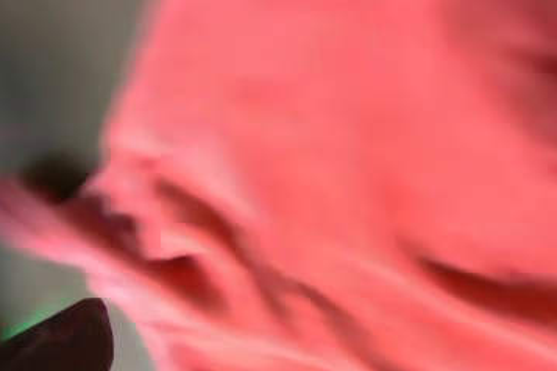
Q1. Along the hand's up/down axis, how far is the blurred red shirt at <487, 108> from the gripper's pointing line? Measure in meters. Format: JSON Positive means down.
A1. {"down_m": -0.014}

